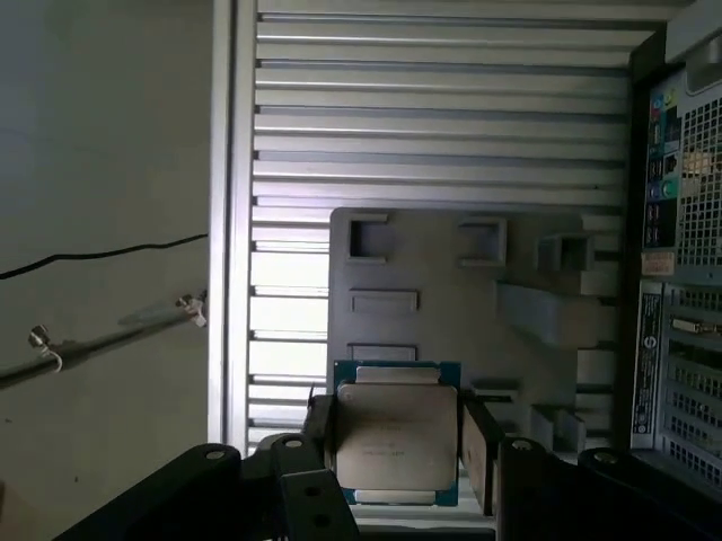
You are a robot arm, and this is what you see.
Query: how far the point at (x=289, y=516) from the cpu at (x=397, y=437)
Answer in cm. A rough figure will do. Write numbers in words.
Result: Eight centimetres.
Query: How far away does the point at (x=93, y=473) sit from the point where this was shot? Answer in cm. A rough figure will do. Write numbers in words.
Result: One hundred twenty-seven centimetres.
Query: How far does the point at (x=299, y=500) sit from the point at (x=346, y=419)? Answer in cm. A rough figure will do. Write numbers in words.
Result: Seven centimetres.
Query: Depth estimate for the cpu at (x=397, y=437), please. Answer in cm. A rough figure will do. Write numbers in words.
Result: Sixteen centimetres.
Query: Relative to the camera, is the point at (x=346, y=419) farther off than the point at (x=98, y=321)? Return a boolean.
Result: False
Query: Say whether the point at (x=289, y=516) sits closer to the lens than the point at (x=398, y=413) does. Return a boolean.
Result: True
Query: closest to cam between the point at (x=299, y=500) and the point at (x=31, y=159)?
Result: The point at (x=299, y=500).
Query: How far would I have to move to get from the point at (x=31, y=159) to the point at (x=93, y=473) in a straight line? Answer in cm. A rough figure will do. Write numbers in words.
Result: Ninety-one centimetres.
